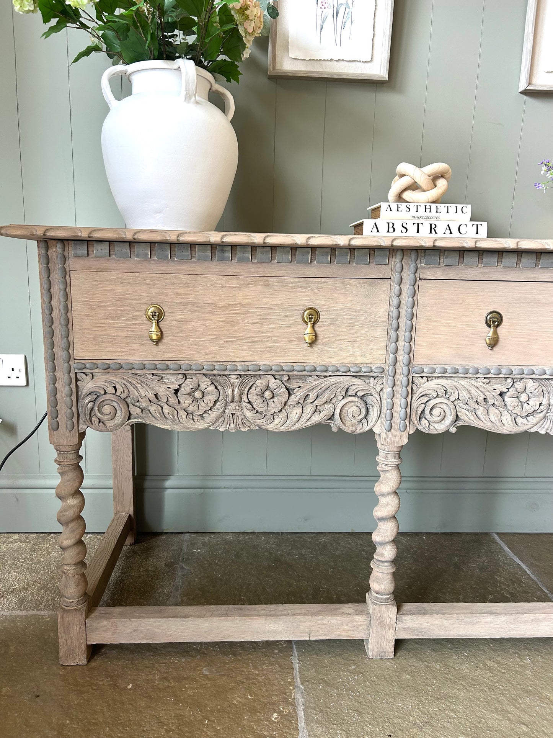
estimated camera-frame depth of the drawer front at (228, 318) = 1.19 metres
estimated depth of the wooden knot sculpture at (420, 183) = 1.35 metres
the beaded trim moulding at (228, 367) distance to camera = 1.21 metres
